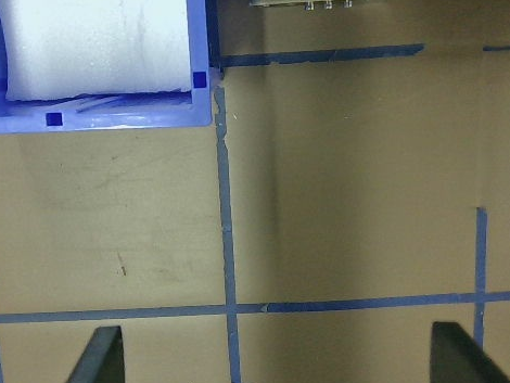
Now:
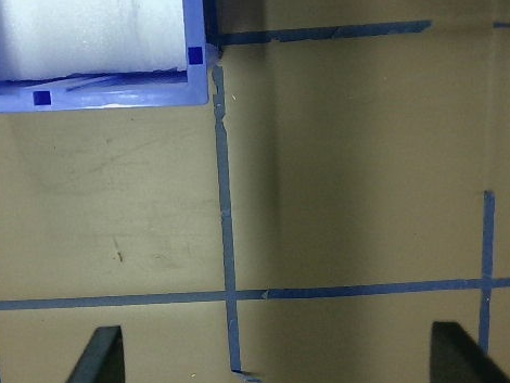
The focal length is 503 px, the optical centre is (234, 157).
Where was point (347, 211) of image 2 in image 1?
[344, 226]
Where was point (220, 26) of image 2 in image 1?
[222, 49]
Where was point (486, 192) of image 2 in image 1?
[479, 209]
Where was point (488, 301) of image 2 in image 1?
[482, 314]
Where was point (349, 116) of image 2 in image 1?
[346, 135]
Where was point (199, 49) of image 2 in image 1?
[203, 74]
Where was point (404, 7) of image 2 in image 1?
[397, 31]
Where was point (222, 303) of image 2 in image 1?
[223, 316]
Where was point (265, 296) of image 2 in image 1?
[264, 310]
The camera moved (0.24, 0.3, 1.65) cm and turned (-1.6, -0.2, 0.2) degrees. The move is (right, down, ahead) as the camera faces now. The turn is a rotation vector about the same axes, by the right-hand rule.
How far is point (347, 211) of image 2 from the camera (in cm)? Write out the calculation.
In image 1: (344, 226)
Lens distortion: small
Corrected for the turn = (344, 226) rotated by (1.6, 0.2, -0.2) degrees = (346, 211)
Shift in x = 346 - 347 = -1 px, too small to triangulate
Depth by eye ≈ 46.5 cm
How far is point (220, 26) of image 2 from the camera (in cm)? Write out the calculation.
In image 1: (222, 49)
Lens distortion: small
Corrected for the turn = (222, 49) rotated by (1.6, 0.2, -0.2) degrees = (223, 34)
Shift in y = 34 - 26 = 8 px, too small to triangulate
Depth by eye ≈ 43.3 cm
